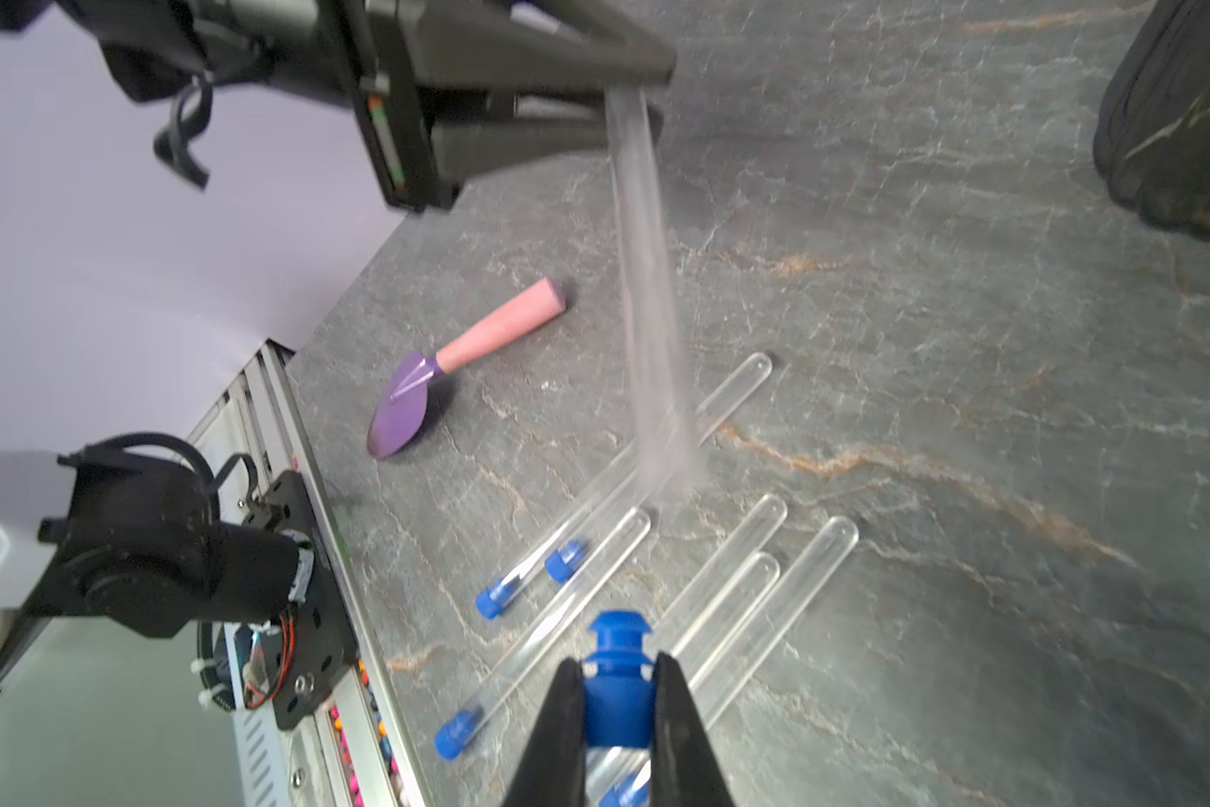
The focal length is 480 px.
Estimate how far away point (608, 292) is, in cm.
33.7
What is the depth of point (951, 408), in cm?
21.3
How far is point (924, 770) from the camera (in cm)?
17.5
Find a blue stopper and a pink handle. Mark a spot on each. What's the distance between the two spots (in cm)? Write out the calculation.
Blue stopper: at (618, 692), depth ≈ 8.4 cm
Pink handle: at (537, 305), depth ≈ 33.6 cm
Gap across the image ≈ 12.8 cm
Depth gap = 33.6 - 8.4 = 25.2 cm
Straight-line distance = √(gap across the image² + depth gap²) = √(12.8² + 25.2²) = 28.3 cm
